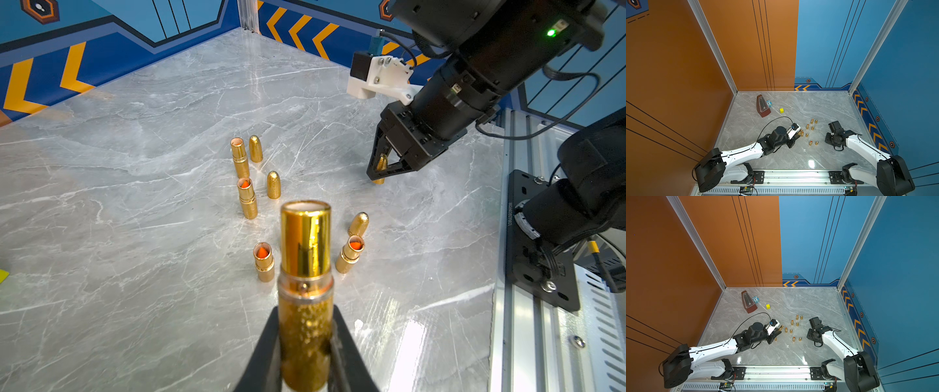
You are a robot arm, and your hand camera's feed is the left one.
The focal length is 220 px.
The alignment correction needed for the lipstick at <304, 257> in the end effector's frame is 0 centimetres left and 4 centimetres up.
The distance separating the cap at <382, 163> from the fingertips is 24 centimetres.
